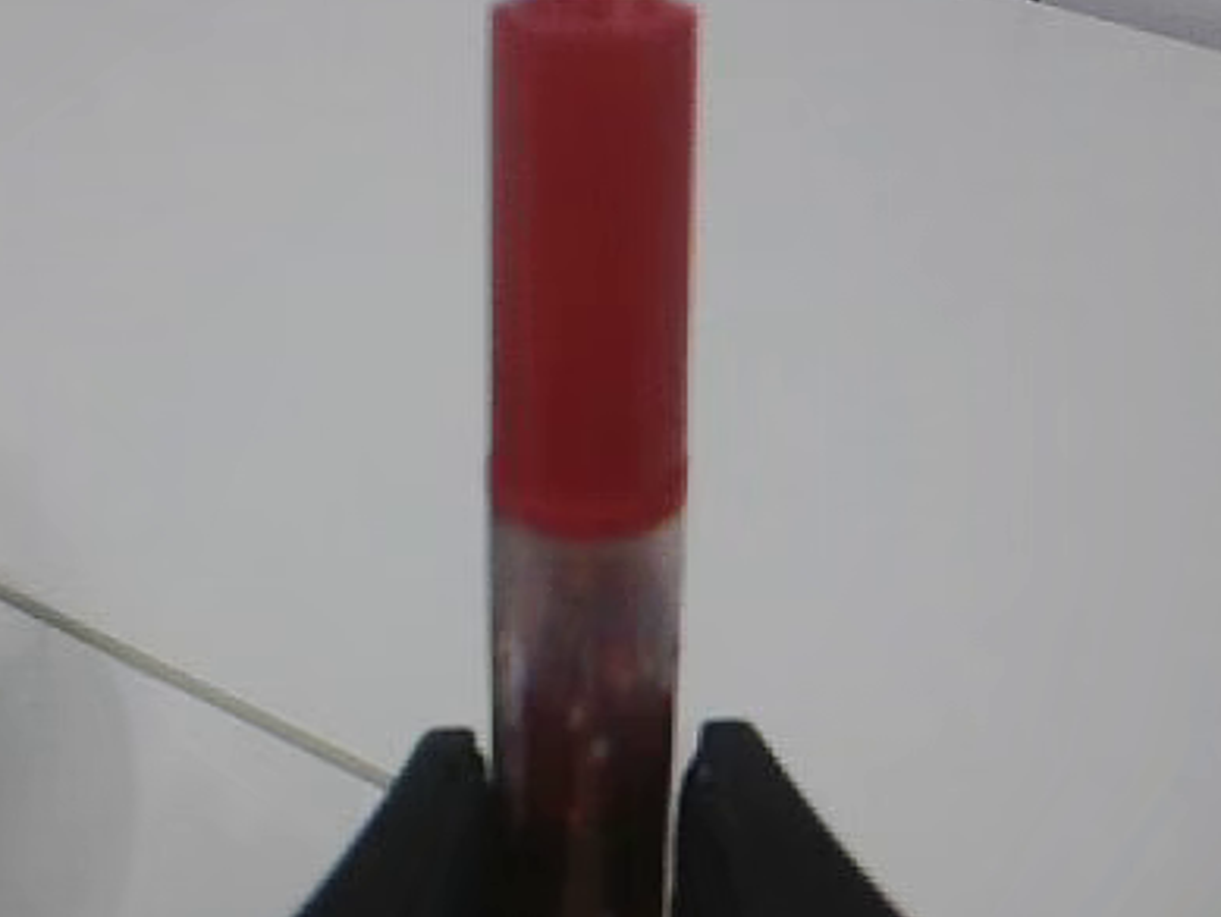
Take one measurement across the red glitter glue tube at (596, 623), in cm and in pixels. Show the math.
True size ≈ 1.3 cm
Endpoints: (490, 622), (675, 624)
Size in pixels = √((675 - 490)² + (624 - 622)²) = 185 px
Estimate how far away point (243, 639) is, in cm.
39.0
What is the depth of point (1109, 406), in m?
0.496
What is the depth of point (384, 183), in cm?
57.1
